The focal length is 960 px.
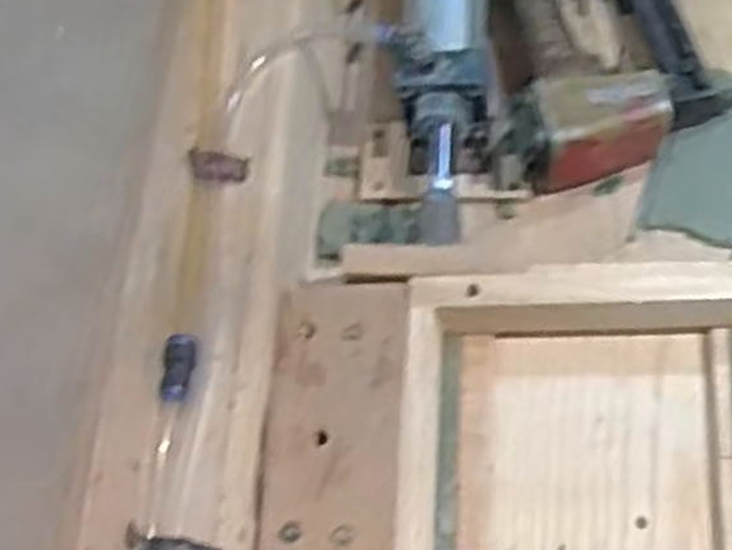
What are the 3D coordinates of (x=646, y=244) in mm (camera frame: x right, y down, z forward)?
(194, -22, 647)

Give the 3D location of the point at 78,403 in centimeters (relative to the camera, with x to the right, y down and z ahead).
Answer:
(-14.7, 6.9, 53.0)

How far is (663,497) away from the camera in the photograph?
1.829 ft

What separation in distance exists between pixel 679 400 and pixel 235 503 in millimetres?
278

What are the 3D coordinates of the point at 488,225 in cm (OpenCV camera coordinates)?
(8.9, -3.5, 68.7)

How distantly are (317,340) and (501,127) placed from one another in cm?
22.9

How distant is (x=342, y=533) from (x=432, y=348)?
0.130m

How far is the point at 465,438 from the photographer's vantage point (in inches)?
23.39

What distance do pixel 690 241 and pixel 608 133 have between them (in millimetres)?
94

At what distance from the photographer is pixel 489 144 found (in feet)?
2.293

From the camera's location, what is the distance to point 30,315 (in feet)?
1.759

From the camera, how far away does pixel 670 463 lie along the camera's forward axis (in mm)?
565

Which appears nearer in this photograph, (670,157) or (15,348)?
(15,348)

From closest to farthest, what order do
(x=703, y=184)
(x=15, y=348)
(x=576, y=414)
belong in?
(x=15, y=348) → (x=576, y=414) → (x=703, y=184)

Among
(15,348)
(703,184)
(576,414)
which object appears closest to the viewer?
(15,348)

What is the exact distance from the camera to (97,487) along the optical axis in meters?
0.523

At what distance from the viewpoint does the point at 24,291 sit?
21.27 inches

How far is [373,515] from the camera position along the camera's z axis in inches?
21.11

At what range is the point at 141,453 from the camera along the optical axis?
21.60 inches

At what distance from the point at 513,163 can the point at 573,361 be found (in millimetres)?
152

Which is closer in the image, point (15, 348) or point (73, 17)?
point (15, 348)

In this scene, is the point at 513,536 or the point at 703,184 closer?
the point at 513,536

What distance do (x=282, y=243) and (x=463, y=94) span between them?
158mm
